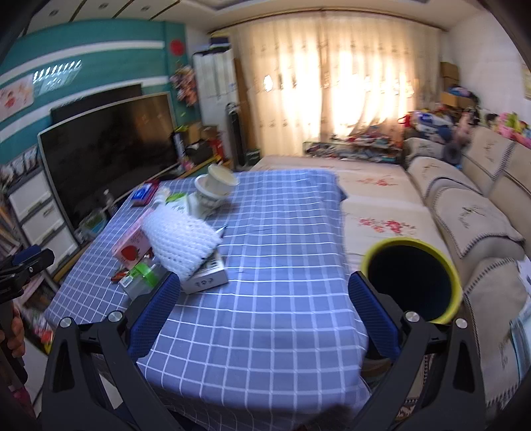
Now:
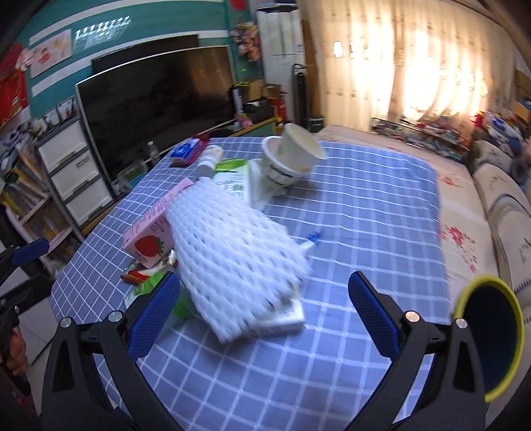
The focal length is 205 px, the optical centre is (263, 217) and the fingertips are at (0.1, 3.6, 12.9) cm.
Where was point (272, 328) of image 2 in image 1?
[208, 279]
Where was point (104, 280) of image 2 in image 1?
[96, 287]
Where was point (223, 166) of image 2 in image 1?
[171, 198]
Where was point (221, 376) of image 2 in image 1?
[184, 318]
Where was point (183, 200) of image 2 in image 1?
[151, 216]
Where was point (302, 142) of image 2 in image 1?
[220, 176]
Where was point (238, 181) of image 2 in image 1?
[180, 204]
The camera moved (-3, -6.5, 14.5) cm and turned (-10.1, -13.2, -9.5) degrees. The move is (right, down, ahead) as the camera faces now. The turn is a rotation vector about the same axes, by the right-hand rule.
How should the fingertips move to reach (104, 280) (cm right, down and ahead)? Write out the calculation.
In image 1: (96, 287)
Lens distortion: too large to triangulate
Estimated depth: about 22.9 cm
Right of the camera: about -24.3 cm
Down from the camera: about 9.6 cm
From the fingertips = (right, down, depth) - fingertips = (-24.3, 9.6, 22.9) - (0.1, 3.6, 12.9) = (-24.4, 6.0, 10.0) cm
Between the fingers? no
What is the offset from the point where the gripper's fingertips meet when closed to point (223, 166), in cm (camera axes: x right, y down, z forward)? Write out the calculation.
In image 1: (171, 198)
Lens distortion: too large to triangulate
Estimated depth: about 25.3 cm
Right of the camera: about -5.1 cm
Down from the camera: about -6.5 cm
From the fingertips = (right, down, depth) - fingertips = (-5.1, -6.5, 25.3) - (0.1, 3.6, 12.9) = (-5.2, -10.1, 12.4) cm
Between the fingers? no
